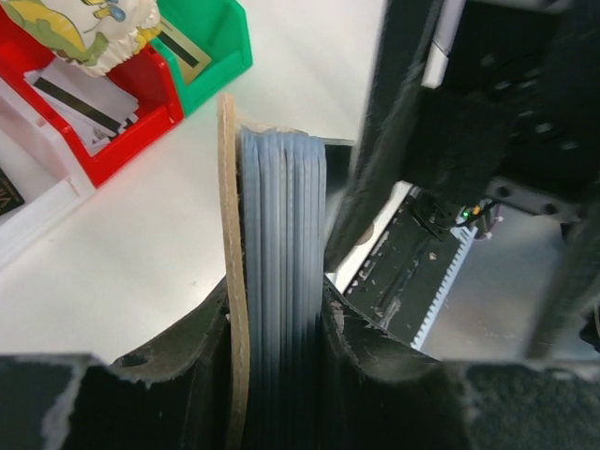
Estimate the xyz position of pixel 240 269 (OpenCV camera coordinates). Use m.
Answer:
(-0.014, 0.010, 0.092)

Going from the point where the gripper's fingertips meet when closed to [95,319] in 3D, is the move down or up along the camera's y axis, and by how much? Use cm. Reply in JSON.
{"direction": "down", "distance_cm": 6.6}

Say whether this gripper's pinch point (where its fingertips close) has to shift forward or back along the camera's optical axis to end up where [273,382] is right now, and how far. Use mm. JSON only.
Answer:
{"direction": "back", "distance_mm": 54}

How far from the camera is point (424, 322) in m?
0.544

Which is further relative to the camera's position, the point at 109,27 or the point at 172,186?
the point at 172,186

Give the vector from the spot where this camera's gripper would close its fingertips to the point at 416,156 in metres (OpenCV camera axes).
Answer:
(0.064, -0.052, 0.047)

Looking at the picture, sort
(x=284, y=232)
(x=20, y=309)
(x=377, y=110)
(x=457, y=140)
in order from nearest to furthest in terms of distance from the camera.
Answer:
(x=284, y=232) → (x=377, y=110) → (x=457, y=140) → (x=20, y=309)

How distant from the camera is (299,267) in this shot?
0.093 m

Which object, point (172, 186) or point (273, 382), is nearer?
point (273, 382)

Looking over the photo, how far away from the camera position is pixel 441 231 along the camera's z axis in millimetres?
598

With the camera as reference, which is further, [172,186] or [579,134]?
[172,186]

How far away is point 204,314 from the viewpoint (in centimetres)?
9.9

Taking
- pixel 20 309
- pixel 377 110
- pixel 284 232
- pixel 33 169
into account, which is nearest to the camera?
pixel 284 232

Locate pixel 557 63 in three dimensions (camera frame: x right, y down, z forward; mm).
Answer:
(94, -59, 152)

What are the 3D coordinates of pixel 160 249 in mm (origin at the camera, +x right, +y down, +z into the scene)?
(-140, 25, 401)

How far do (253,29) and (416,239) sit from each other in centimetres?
36.2

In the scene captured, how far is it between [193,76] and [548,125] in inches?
15.49

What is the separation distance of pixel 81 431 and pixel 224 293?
82mm

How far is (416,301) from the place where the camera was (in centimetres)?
54.7

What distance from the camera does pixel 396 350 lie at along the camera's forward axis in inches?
3.09

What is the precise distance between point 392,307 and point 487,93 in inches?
15.18

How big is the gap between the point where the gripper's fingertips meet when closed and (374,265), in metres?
0.396

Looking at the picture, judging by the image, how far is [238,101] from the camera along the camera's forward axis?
49.2cm

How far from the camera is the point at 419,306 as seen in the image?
54.7 centimetres

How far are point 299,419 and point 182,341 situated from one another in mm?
37

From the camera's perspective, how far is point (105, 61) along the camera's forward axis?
300 millimetres
